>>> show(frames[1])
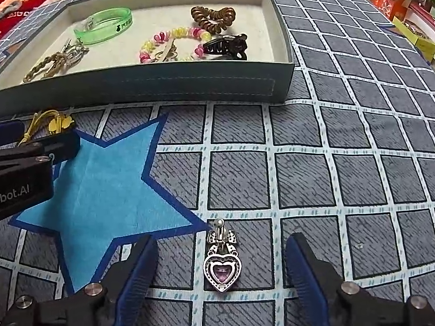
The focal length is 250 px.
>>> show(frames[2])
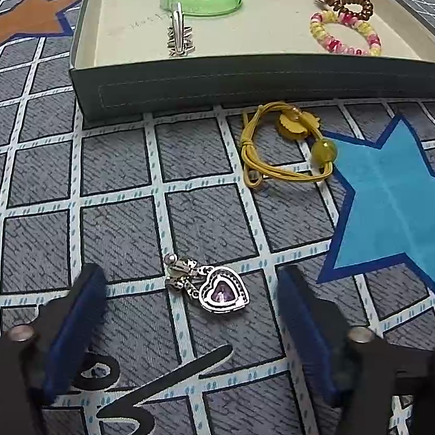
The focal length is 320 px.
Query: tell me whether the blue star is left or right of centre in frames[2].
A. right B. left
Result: A. right
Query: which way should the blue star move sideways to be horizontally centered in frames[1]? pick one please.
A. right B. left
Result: A. right
